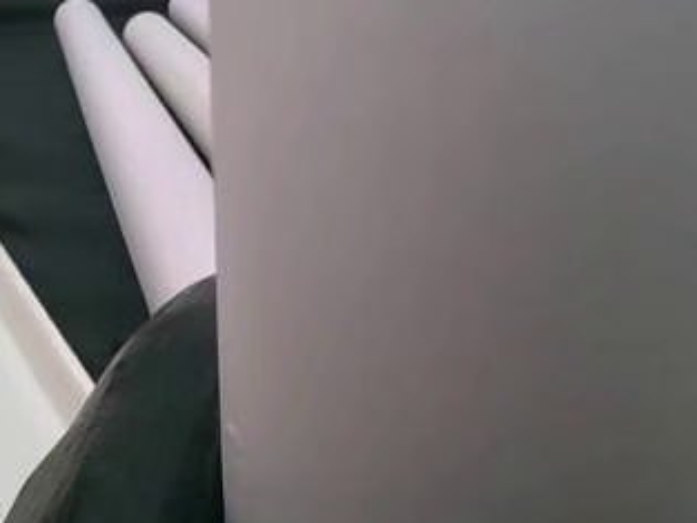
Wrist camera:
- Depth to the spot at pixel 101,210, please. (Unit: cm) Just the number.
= 29.9
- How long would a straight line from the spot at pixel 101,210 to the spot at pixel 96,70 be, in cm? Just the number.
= 10.2
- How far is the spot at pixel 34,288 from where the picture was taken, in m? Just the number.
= 0.254
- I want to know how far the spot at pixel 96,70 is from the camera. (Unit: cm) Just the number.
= 37.6
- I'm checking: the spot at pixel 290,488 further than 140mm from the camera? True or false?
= False.
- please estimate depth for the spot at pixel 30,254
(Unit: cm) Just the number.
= 27.1
